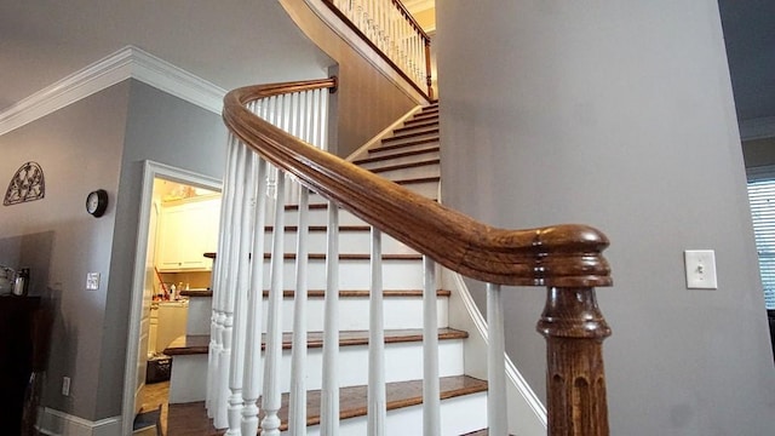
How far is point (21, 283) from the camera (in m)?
3.24
